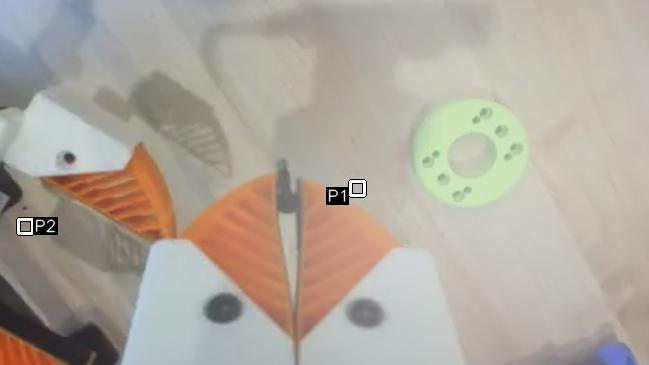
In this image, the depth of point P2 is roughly 43.8cm.
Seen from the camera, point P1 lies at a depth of 43.9cm.
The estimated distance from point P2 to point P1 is 29.4cm.
